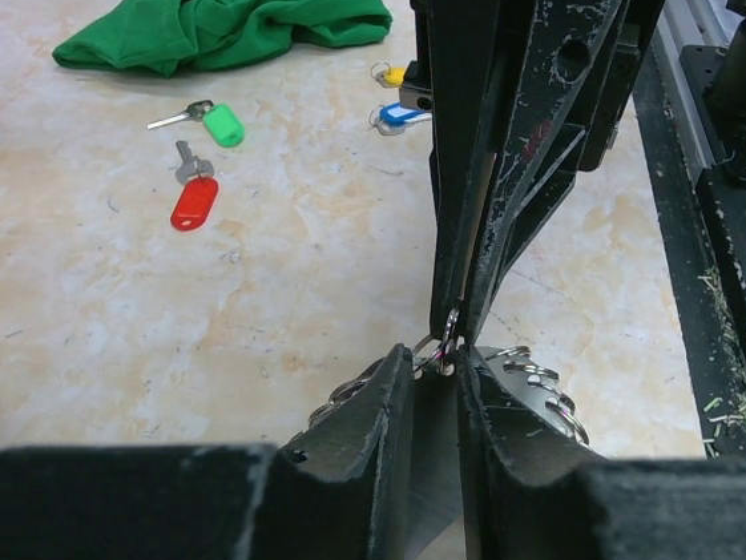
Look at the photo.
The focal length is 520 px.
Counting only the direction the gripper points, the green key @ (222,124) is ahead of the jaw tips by 10.4 in.
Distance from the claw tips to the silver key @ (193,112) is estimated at 14.0 in.
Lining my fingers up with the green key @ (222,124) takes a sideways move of 6.3 in to the left.
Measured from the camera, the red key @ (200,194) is 13.6 in away.
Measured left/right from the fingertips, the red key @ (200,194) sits 6.2 in to the left.
